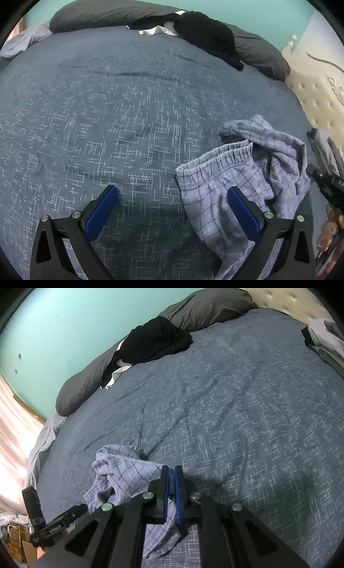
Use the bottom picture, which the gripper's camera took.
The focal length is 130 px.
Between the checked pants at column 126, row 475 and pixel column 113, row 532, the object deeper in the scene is the checked pants at column 126, row 475.
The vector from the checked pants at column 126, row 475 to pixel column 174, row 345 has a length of 0.601 m.
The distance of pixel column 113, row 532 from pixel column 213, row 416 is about 0.209 m.
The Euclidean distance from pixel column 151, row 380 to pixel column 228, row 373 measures 0.267 m.
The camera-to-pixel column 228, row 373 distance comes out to 0.253 m.
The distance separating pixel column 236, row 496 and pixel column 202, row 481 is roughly 0.050 m.
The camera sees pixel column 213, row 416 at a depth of 0.213 m.
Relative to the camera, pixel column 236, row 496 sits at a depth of 0.131 m.
